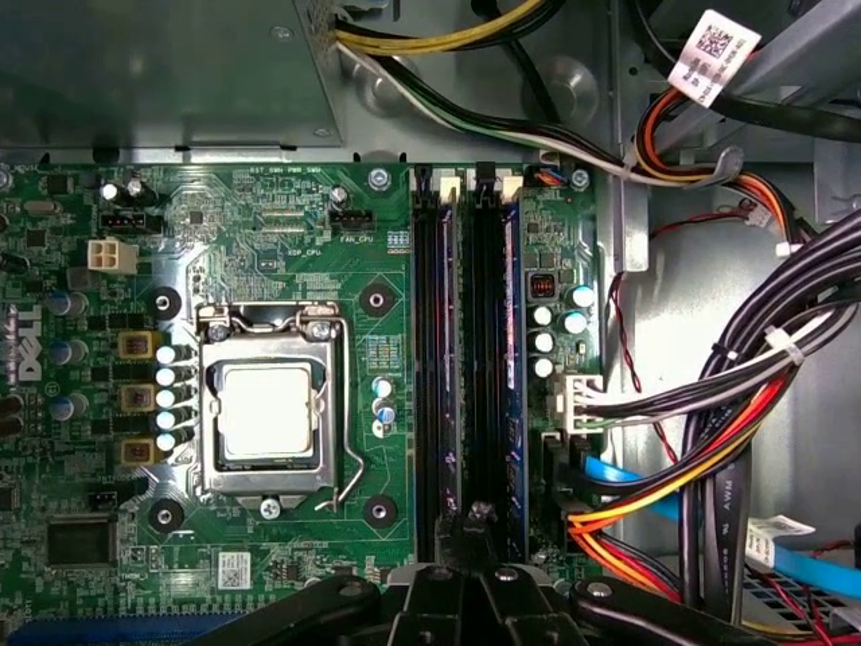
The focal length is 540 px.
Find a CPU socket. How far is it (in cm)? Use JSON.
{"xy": [273, 370], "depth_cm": 18.3}
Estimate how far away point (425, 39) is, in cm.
16.4
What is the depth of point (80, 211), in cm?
18.6
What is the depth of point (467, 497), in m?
0.186
